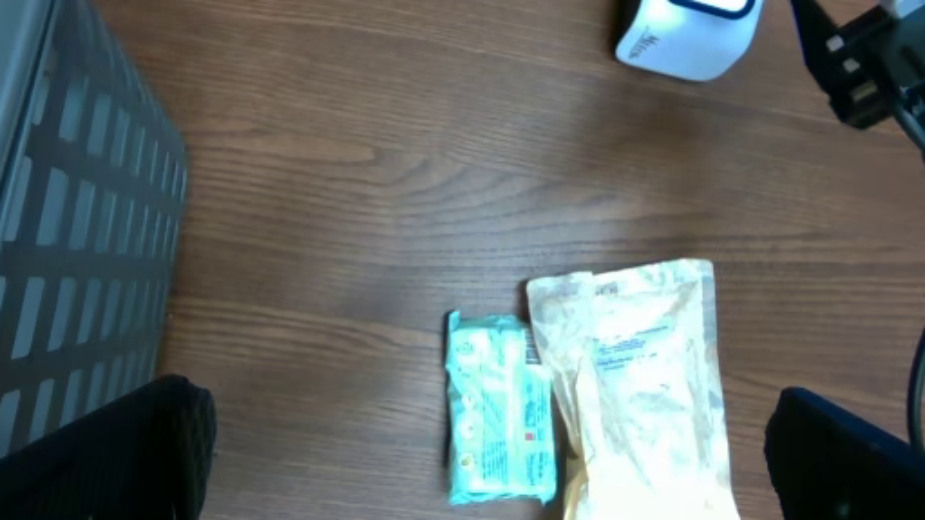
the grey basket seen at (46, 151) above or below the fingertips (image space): above
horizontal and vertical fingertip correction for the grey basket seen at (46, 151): left 13.8 centimetres, up 0.7 centimetres
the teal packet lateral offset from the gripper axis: right 0.7 centimetres
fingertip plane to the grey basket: 10.1 centimetres
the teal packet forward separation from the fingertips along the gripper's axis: 23.7 centimetres
